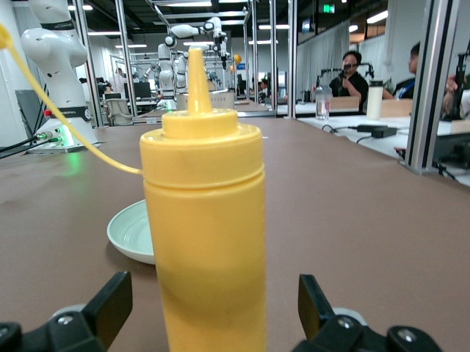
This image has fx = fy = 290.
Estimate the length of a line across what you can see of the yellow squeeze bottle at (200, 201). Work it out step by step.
Physical size ~ 5.7 cm
Edge pixels: (146, 205), (264, 197)
Apparent size = sqrt((264 - 146)**2 + (205 - 197)**2) = 118 px
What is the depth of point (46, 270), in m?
0.311
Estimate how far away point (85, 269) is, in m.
0.311
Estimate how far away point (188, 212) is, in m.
0.122
